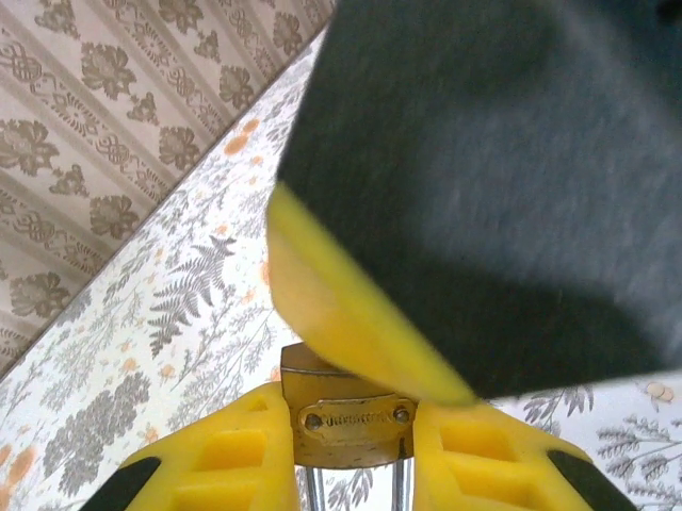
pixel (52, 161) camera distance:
21 inches
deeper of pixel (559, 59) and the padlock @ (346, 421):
The padlock @ (346, 421)
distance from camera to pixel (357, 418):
3 inches
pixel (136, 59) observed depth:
22 inches
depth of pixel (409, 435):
3 inches
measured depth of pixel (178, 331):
18 inches
